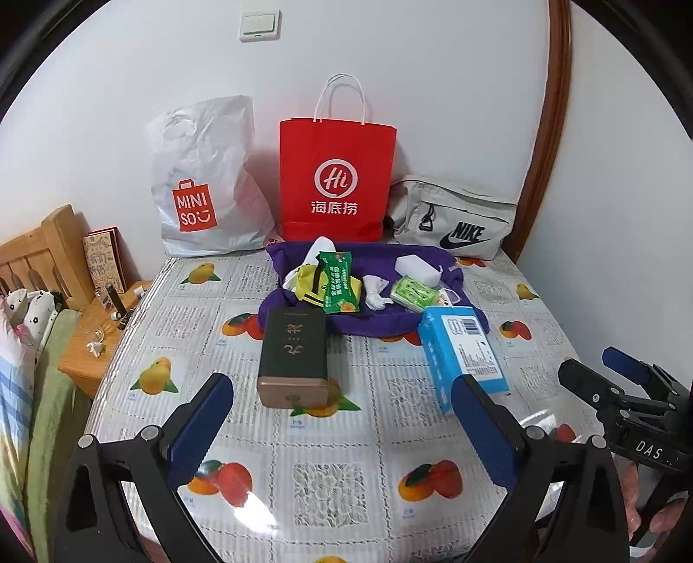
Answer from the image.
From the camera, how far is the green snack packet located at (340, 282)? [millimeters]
437mm

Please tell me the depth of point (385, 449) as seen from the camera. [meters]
0.281m

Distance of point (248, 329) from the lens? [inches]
15.6in

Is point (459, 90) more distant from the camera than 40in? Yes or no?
no

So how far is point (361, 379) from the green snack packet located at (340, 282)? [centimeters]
16.3cm

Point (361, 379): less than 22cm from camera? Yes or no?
no

